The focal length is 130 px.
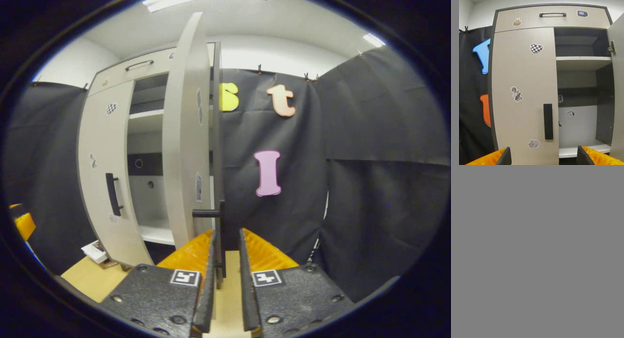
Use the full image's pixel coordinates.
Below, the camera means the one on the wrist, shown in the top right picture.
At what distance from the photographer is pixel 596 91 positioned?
70.0 centimetres

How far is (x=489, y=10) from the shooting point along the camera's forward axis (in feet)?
4.397

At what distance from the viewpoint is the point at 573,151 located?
1.585 feet

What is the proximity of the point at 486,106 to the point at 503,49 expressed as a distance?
24.43 inches

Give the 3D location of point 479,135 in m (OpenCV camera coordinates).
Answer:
(-0.503, 0.469, 0.875)

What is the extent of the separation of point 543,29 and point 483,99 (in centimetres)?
72.6

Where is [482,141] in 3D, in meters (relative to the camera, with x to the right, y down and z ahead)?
(-0.485, 0.522, 0.873)

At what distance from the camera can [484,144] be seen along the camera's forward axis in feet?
2.860

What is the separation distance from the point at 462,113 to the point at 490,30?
0.802 meters

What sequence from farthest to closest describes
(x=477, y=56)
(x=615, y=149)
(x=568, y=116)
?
1. (x=477, y=56)
2. (x=568, y=116)
3. (x=615, y=149)

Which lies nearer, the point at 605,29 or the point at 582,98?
the point at 605,29

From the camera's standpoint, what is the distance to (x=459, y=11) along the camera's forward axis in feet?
3.892

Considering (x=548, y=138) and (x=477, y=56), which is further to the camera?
(x=477, y=56)

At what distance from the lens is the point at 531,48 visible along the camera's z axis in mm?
466

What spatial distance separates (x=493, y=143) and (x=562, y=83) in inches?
19.35

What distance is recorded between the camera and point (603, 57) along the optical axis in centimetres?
45.8

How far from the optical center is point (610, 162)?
86 mm
